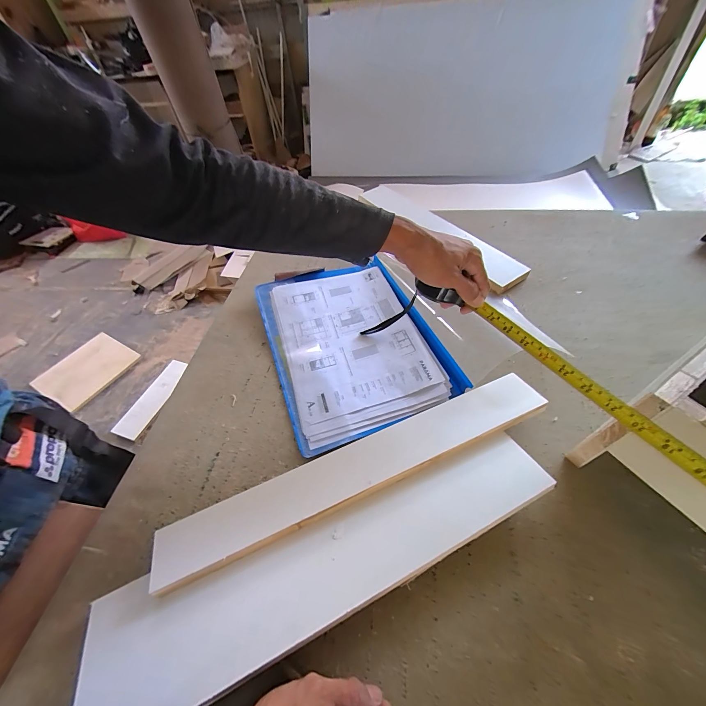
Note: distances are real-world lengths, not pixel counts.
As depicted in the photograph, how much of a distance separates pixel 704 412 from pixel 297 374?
446mm

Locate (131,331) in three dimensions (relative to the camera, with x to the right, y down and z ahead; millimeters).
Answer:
(-1237, -121, 1709)

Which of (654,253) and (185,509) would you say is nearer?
(185,509)

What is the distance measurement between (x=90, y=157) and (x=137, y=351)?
1663mm

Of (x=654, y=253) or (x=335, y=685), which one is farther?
(x=654, y=253)

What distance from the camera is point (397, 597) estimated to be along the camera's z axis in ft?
1.036

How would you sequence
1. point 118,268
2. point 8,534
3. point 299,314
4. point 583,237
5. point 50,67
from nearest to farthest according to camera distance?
point 50,67, point 8,534, point 299,314, point 583,237, point 118,268

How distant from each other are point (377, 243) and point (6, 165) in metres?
0.309

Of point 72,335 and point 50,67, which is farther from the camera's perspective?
point 72,335

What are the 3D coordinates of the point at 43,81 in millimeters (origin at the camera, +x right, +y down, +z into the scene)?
(-212, -186, 209)

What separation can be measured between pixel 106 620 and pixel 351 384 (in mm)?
361

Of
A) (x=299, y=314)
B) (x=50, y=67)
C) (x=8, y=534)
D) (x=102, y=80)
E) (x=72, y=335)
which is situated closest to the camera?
(x=50, y=67)

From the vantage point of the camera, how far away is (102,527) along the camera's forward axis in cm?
37.1

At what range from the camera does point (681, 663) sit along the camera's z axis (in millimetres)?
272

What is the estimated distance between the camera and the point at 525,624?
29.7cm

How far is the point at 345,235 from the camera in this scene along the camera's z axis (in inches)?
13.53

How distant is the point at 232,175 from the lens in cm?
31.2

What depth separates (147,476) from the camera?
40.7 cm

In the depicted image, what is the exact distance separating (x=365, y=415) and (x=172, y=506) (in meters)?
0.271

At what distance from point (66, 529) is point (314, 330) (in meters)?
0.425

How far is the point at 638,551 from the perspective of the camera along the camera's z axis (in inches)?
12.82

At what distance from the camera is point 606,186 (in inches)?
78.69

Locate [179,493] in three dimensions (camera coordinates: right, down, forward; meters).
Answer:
(-0.224, 0.181, 0.393)
